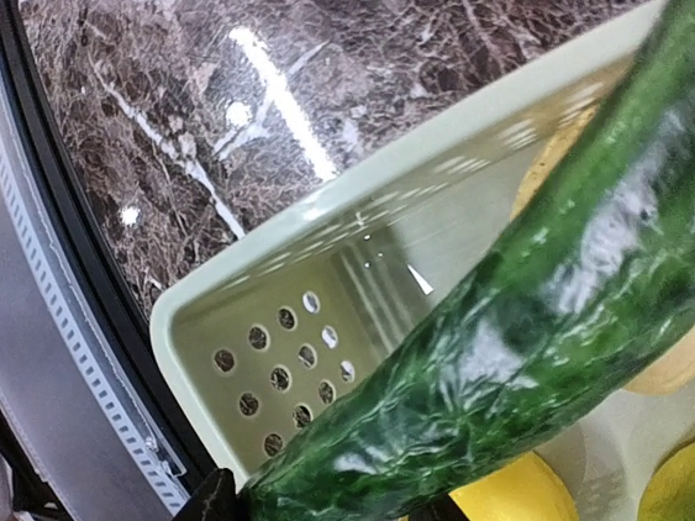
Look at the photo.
Prompt: Is the distance from the camera to the long green vegetable at (531, 350) greater than the distance to the surface at (420, 252)?
Response: no

Prompt: Work out how far the long green vegetable at (531, 350) is from the black rail at (95, 270). Answer in m. Just the number.
Response: 0.277

Prompt: Which would the camera see as farther away: the lemon at (517, 508) or the black rail at (95, 270)?
Response: black rail

